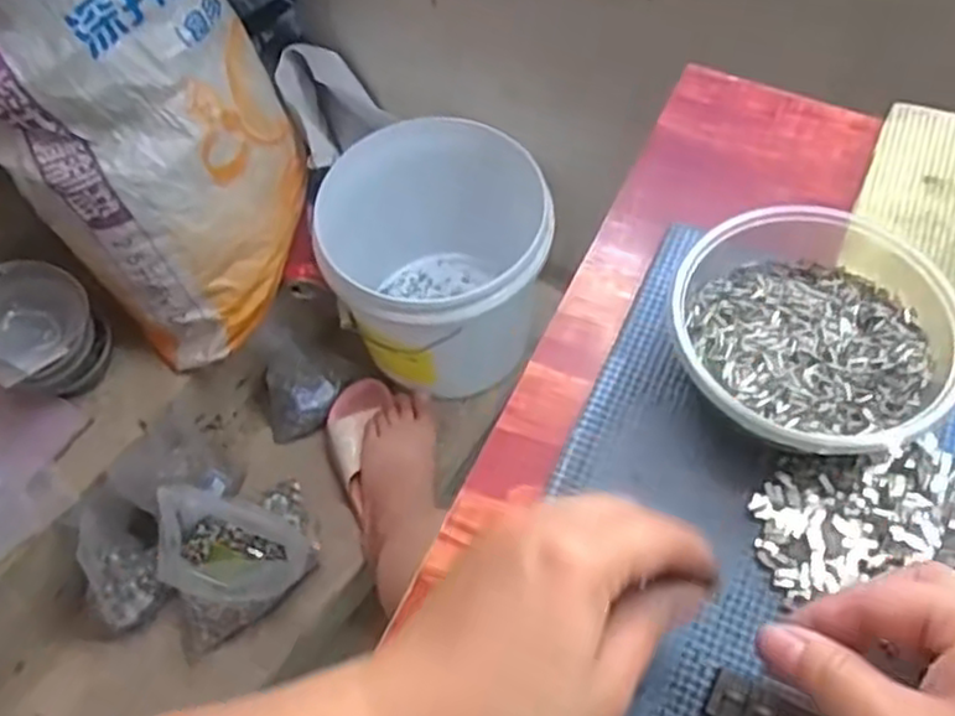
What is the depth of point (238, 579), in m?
0.87
